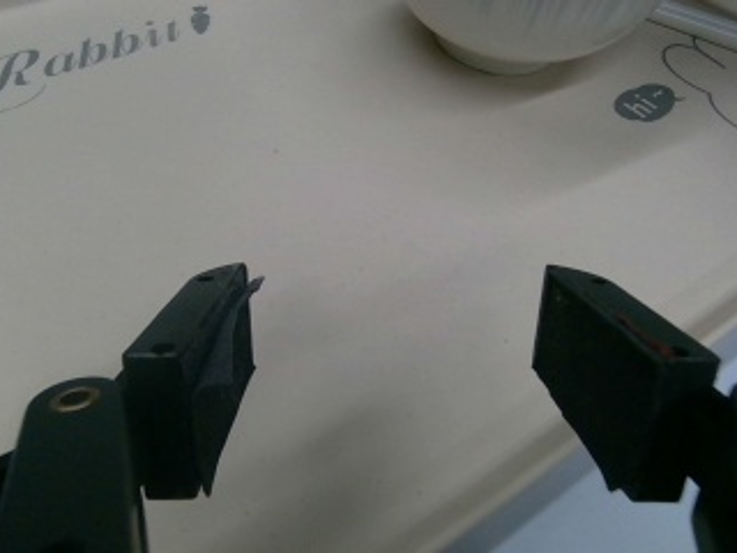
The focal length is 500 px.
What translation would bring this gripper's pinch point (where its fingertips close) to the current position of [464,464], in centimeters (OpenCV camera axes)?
(2.0, 4.1, 1.7)

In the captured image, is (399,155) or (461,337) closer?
(461,337)

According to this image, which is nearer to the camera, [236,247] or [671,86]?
[236,247]

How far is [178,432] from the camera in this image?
0.227ft

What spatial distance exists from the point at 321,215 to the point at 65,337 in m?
0.085

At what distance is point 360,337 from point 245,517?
0.183 ft

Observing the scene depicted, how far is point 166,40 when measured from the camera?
20.6cm

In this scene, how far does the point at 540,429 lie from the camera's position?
0.449 feet

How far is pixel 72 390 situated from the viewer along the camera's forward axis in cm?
6.6

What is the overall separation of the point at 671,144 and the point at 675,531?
145mm

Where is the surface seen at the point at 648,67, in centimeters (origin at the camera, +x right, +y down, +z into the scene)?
(12.3, -9.2, 22.3)

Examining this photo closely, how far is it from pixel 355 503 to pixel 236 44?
0.184 meters

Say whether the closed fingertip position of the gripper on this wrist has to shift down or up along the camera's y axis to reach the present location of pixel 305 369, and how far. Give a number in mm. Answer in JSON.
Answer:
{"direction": "down", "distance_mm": 19}

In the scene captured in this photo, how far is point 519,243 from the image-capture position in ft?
0.554

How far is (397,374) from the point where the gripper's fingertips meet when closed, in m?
0.034

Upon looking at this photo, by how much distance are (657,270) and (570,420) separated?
0.102 m

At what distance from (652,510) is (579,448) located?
0.021 metres

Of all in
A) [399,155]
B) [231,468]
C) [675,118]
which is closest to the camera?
[231,468]

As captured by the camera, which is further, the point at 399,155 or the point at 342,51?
the point at 342,51

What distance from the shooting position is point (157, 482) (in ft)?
0.233

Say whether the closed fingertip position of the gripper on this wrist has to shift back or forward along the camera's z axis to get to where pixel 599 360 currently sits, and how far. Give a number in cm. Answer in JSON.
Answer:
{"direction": "back", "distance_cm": 3.2}

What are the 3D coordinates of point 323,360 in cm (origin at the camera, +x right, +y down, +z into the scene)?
(-1.3, 2.4, 14.1)

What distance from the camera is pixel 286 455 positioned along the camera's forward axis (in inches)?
5.01

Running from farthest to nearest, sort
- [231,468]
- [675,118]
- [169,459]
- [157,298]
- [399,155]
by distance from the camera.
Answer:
[675,118] → [399,155] → [157,298] → [231,468] → [169,459]

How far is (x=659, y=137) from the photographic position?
20.2cm

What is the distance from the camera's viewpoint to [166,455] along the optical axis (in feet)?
0.230

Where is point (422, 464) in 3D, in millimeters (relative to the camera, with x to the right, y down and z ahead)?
(14, 48, 129)
